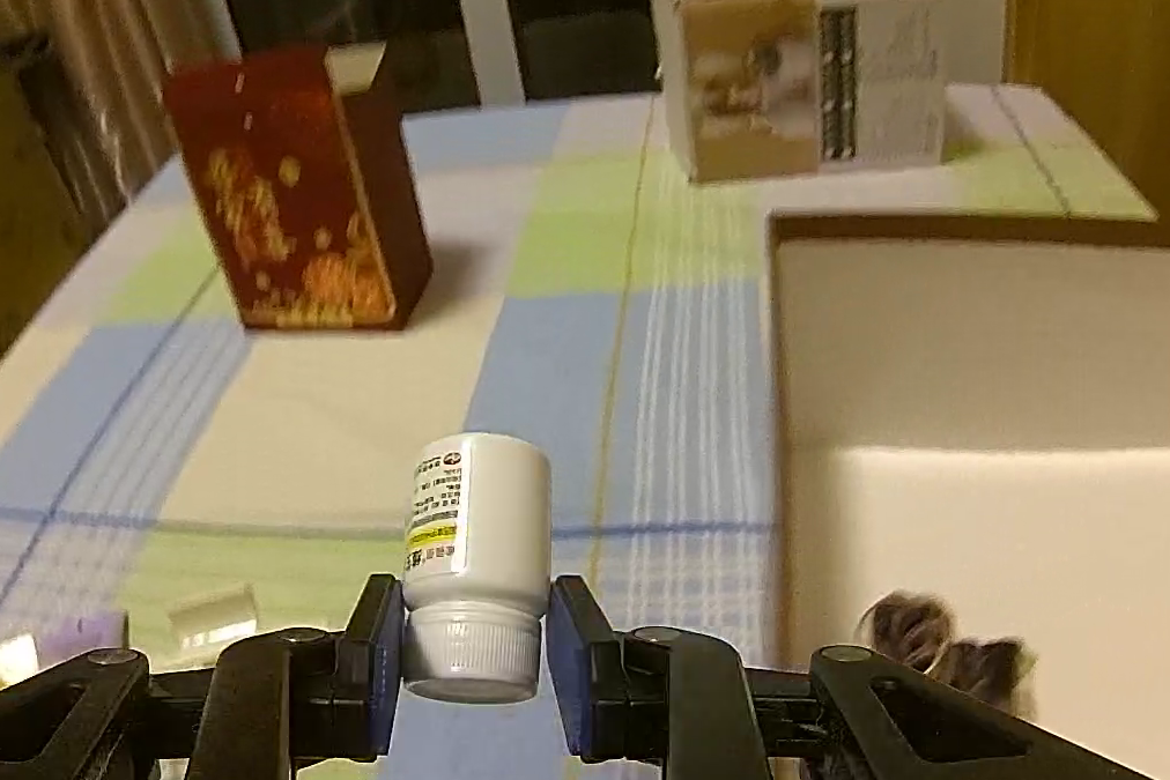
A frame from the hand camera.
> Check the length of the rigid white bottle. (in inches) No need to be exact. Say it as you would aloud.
two inches
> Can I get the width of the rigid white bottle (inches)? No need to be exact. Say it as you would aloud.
one inch
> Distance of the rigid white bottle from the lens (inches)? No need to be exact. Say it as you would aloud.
six inches
